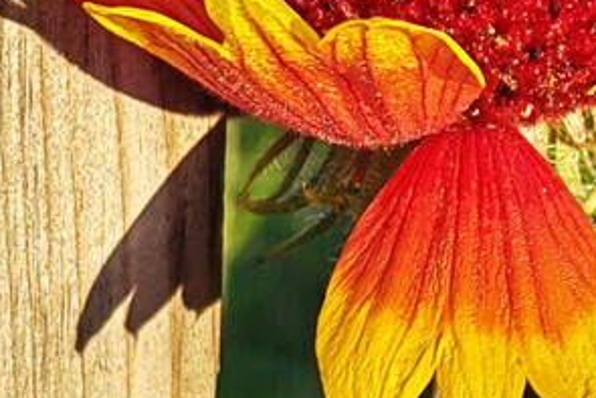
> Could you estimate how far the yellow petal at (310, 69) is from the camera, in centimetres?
Somewhere near 16.5 centimetres.
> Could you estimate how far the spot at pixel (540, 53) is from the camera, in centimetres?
Somewhere near 17.8 centimetres.
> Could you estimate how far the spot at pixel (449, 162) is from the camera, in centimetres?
Somewhere near 17.3 centimetres.
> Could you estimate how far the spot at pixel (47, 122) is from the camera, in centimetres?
Somewhere near 17.7 centimetres.
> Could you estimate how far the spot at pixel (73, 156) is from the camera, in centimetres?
Somewhere near 17.8 centimetres.
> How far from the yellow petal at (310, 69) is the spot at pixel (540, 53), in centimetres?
roughly 2.0 centimetres
